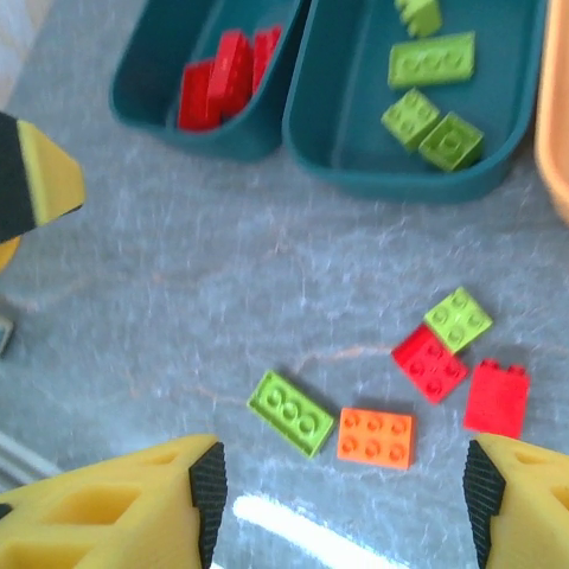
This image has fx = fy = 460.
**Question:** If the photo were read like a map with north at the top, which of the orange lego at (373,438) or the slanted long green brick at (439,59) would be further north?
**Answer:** the slanted long green brick

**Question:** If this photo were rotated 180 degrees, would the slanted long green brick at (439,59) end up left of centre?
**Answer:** yes

